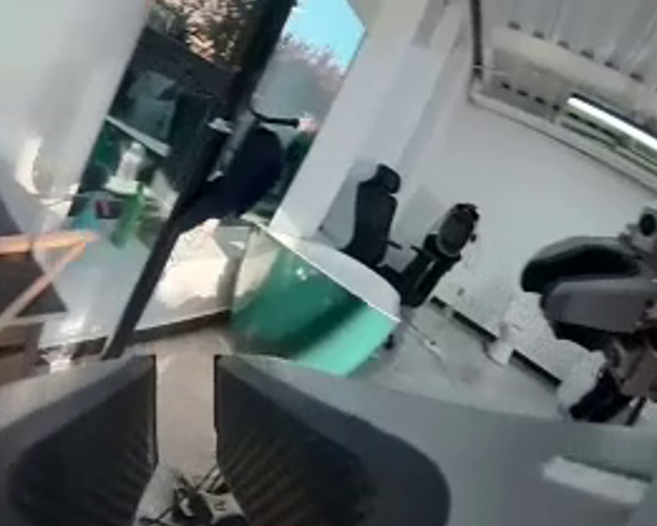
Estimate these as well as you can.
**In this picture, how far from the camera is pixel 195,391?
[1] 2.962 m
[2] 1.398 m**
2

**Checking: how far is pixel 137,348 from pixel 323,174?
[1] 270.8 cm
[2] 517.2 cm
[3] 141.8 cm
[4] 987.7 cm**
3

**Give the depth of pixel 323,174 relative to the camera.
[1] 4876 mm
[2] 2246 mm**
2

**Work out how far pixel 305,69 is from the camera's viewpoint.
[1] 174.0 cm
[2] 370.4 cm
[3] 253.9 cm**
1

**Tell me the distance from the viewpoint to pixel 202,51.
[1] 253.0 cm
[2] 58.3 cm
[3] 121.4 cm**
3

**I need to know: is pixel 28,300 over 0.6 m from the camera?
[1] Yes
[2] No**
2

